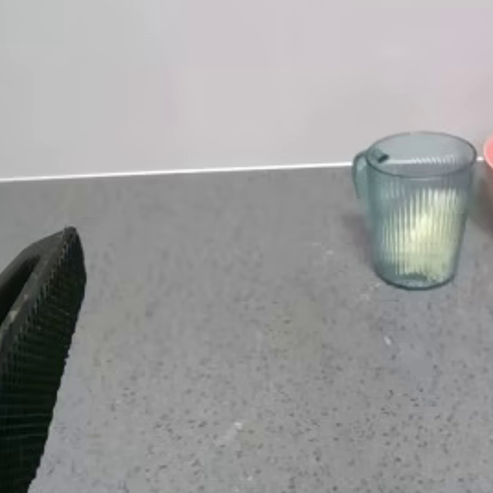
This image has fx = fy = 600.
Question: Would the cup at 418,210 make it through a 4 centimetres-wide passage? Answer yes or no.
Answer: No.

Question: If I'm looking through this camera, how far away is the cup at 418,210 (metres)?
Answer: 0.464 metres.

